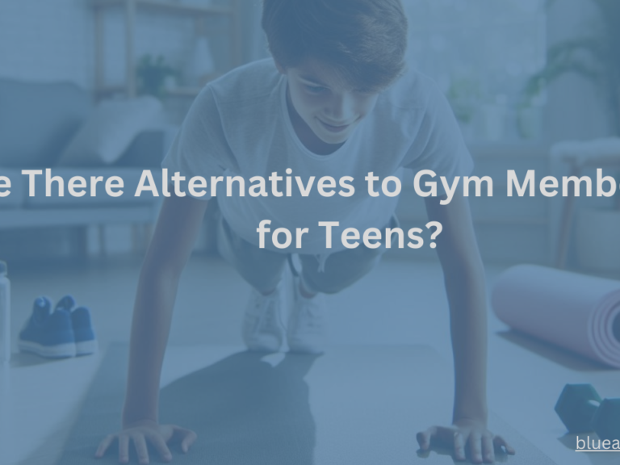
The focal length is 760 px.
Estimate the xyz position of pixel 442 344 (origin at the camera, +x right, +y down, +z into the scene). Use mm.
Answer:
(351, 296, 2000)

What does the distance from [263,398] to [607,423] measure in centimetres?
64

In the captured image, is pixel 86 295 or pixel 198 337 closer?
pixel 198 337

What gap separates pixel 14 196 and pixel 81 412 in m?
1.91

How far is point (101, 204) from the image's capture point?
134 inches

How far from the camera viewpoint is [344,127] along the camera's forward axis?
1080mm

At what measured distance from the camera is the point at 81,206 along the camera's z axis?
334 centimetres

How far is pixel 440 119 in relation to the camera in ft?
4.06

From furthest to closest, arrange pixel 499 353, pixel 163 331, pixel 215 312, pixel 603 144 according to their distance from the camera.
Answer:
pixel 603 144
pixel 215 312
pixel 499 353
pixel 163 331

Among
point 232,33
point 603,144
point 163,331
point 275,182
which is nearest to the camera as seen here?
point 163,331

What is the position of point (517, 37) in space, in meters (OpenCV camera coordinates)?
(1.16, -1.09, 4.20)

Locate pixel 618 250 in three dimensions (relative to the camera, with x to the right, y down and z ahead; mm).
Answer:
(1459, 86, 3530)

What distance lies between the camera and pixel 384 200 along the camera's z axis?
161cm

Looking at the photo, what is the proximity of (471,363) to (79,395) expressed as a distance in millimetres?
811

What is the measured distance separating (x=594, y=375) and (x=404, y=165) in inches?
28.8

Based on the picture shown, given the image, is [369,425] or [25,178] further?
[25,178]

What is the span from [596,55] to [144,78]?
7.76ft

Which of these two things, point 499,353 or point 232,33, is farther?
point 232,33

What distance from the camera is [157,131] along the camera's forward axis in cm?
360

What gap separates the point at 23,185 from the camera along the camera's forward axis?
312 cm

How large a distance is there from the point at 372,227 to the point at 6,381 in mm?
850

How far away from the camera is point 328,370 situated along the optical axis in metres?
1.70

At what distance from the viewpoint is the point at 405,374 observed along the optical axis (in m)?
1.66
